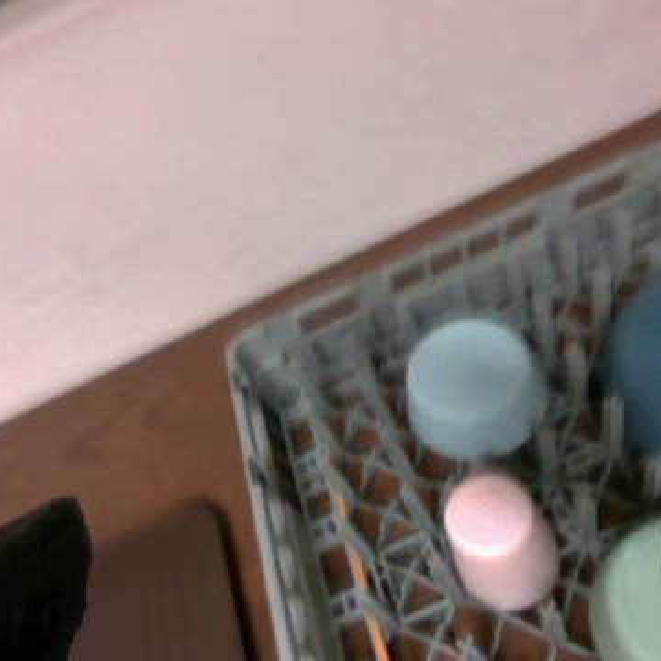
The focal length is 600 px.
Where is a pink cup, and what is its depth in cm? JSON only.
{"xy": [494, 524], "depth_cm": 37.4}
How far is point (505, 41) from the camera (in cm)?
60.8
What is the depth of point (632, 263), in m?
0.572
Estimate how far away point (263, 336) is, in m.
0.569
